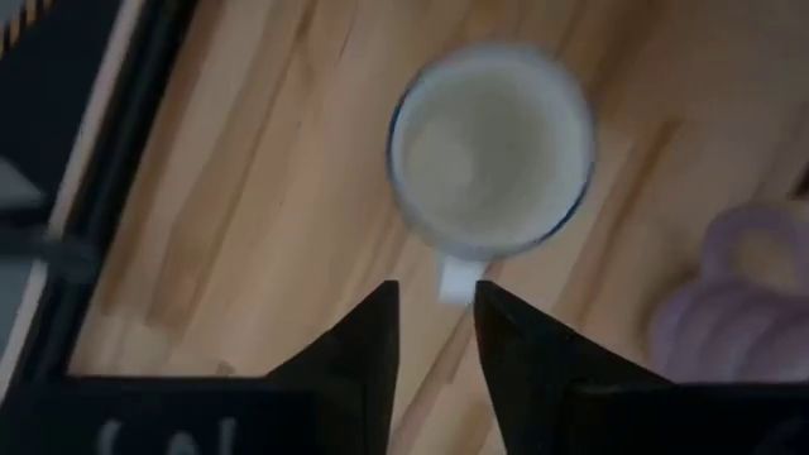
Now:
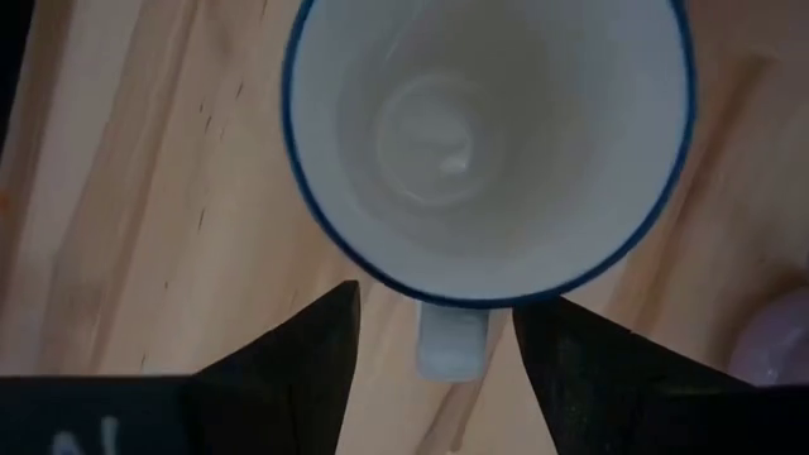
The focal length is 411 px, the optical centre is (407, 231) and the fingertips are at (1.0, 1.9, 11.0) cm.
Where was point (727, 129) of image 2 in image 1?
[651, 168]
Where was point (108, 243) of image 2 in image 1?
[212, 216]
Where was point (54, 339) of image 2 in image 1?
[165, 285]
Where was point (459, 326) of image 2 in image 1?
[468, 264]
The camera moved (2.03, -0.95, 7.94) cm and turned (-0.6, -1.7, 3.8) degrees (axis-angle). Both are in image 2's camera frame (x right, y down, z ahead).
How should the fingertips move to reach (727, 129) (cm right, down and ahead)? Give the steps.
Same point in image 1: (651, 168)
Lens distortion: small
Corrected for the turn = (651, 168) rotated by (0.6, 1.7, -3.8) degrees = (663, 146)
Shift in x = 663 − 727 = -64 px
Pixels from centre = 663 − 407 = 256 px
Depth = (focal length × move right − pixels from centre × move ahead) ÷ shift = (411 × 2.03 − 256 × 7.94) ÷ (-64) = (834.33 − 2032.64) ÷ (-64) = -1198.31 ÷ (-64) = 18.7 cm
Right of the camera ≈ 14.8 cm
Down from the camera ≈ -4.7 cm
Offset = (right, down, depth) − fingertips = (14.8, -4.7, 18.7) − (1.0, 1.9, 11.0) = (13.8, -6.6, 7.7) cm
Would the fingertips close on that exact spot? no
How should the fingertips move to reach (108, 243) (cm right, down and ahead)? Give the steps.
Same point in image 1: (212, 216)
Lens distortion: small
Corrected for the turn = (212, 216) rotated by (0.6, 1.7, -3.8) degrees = (226, 224)
Shift in x = 226 − 108 = 118 px
Pixels from centre = 226 − 407 = -181 px
Depth = (focal length × move right − pixels from centre × move ahead) ÷ shift = (411 × 2.03 − (-181) × 7.94) ÷ 118 = (834.33 − (-1437.14)) ÷ 118 = 2271.47 ÷ 118 = 19.2 cm
Right of the camera ≈ -14.2 cm
Down from the camera ≈ 0.6 cm
Offset = (right, down, depth) − fingertips = (-14.2, 0.6, 19.2) − (1.0, 1.9, 11.0) = (-15.2, -1.3, 8.2) cm
Would the fingertips close on that exact spot? no
